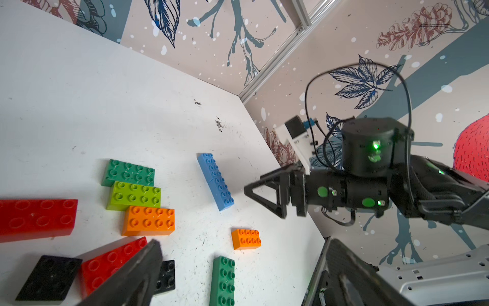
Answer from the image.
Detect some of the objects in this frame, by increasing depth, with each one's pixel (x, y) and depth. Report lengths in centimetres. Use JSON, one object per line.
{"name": "black toy brick", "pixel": [52, 278], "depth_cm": 15.4}
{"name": "red toy brick", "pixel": [95, 271], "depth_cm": 17.4}
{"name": "black toy brick", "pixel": [166, 282], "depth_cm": 21.2}
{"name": "orange toy brick", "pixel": [139, 220], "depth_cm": 23.0}
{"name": "lime green toy brick", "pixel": [124, 195], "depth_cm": 23.4}
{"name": "lime green toy brick", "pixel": [116, 170], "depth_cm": 24.1}
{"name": "lime green toy brick", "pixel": [222, 287], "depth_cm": 25.5}
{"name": "orange toy brick", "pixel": [242, 239], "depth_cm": 33.8}
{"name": "blue toy brick", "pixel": [223, 200], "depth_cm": 36.6}
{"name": "blue toy brick", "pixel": [210, 169], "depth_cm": 38.6}

